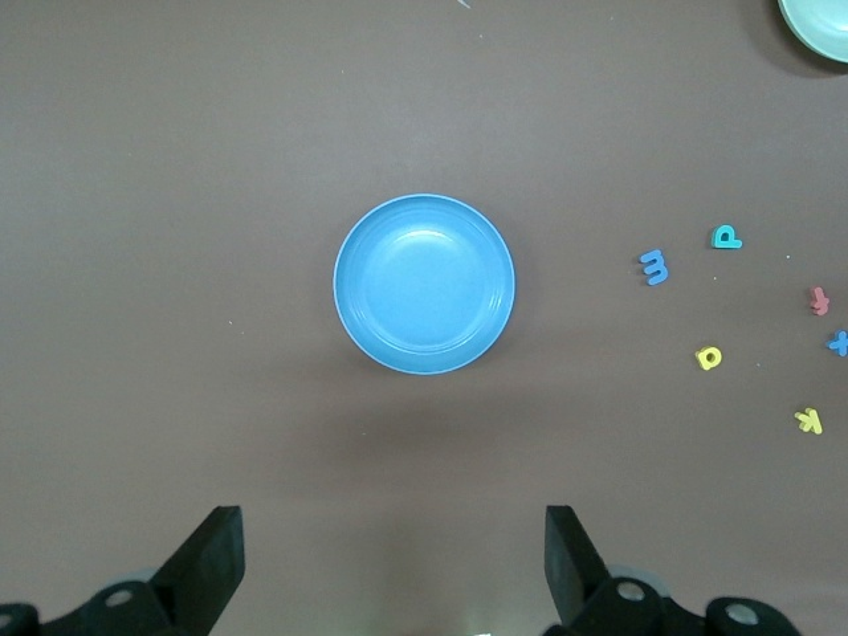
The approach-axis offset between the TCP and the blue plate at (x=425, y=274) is 0.420 m.
